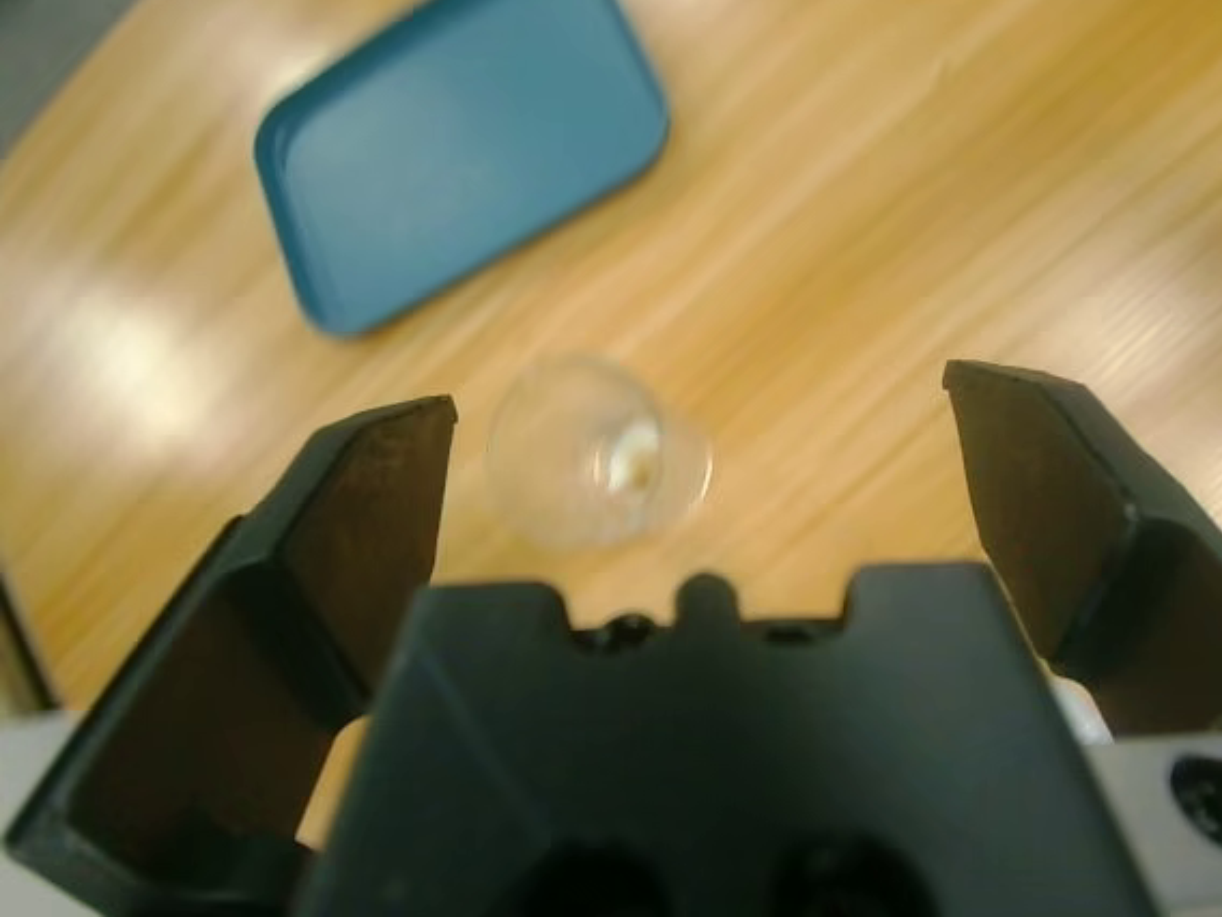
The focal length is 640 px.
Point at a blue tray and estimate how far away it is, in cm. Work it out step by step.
Pixel: (495, 110)
Opposite edges: (279, 238), (629, 28)
Span in pixels = √((629 - 279)² + (238 - 28)²) = 408 px
Physical span ≈ 24.2 cm
Depth = focal length × physical span / span in pixels = 640 × 24.2 / 408 = 38.0 cm
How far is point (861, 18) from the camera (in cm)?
31.2
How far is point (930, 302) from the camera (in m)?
0.288
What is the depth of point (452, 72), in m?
0.371
